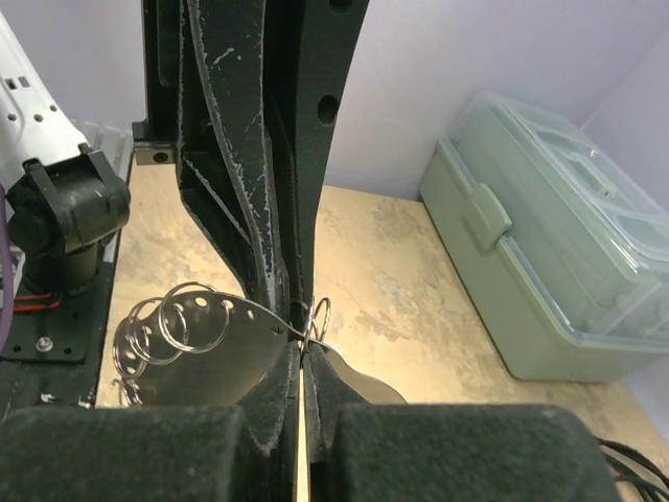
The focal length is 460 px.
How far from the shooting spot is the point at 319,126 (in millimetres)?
151

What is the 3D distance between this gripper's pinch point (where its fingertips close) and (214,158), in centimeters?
7.7

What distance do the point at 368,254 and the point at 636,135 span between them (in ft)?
1.566

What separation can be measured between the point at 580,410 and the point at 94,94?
31.05 inches

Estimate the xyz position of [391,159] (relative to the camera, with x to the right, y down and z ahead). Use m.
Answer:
(0.099, -0.160, 0.806)

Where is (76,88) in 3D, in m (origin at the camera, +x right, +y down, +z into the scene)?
(-0.360, -0.227, 0.612)

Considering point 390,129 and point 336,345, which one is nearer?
point 336,345

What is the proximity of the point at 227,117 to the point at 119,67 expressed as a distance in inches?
22.55

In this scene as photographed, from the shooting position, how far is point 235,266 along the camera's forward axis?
0.174 metres

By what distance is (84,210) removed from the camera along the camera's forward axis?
0.356 m

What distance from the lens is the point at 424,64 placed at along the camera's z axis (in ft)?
2.288

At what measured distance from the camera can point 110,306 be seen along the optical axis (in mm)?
456

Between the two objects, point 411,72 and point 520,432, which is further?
point 411,72

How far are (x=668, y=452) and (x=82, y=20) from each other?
3.086 ft

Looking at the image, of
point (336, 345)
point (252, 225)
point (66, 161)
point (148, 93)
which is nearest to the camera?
point (252, 225)

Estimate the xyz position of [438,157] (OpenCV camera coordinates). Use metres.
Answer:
(0.177, -0.161, 0.794)

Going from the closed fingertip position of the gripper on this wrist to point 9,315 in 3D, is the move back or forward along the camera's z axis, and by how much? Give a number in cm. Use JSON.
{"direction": "forward", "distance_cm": 17.5}

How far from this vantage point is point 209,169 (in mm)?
171

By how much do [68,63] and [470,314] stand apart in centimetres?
65.7

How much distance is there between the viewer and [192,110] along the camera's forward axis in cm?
15.8

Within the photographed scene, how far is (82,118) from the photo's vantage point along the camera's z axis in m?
0.641

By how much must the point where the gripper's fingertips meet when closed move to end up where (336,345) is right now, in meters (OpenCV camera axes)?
(0.012, 0.082, 0.382)

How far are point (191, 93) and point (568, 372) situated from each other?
605 millimetres

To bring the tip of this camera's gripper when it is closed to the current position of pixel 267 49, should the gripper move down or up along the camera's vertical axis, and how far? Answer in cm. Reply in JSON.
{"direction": "up", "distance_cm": 9.2}

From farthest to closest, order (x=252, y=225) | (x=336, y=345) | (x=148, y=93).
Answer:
1. (x=336, y=345)
2. (x=148, y=93)
3. (x=252, y=225)

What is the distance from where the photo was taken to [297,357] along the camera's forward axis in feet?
0.421

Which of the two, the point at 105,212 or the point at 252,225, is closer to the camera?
the point at 252,225
